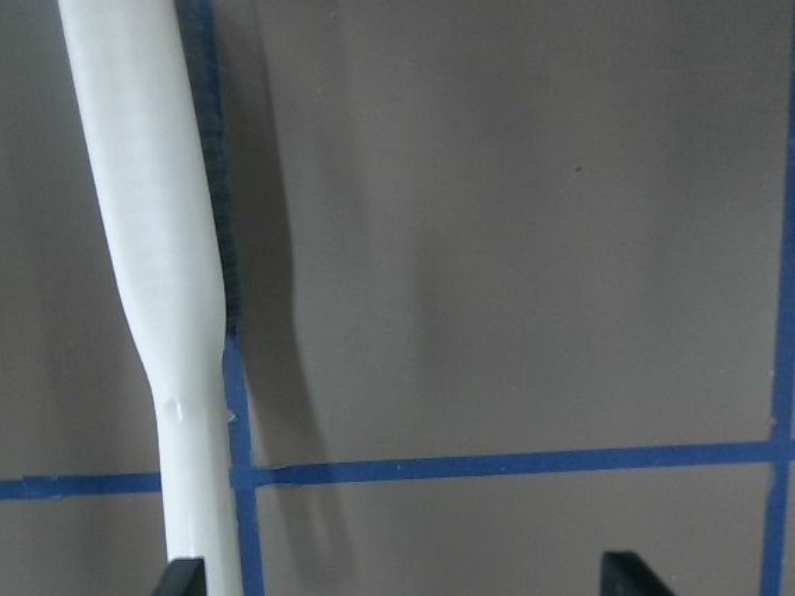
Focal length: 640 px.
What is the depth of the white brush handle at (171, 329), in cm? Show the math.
Real span ≈ 3.2 cm
Endpoints: (133, 337), (224, 320)
Span in pixels = √((224 - 133)² + (337 - 320)²) = 93 px
Distance = focal length × real span / span in pixels = 640 × 3.2 / 93 = 22.0 cm
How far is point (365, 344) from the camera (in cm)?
28.4
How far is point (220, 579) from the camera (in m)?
0.23
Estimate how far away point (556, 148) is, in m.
0.27
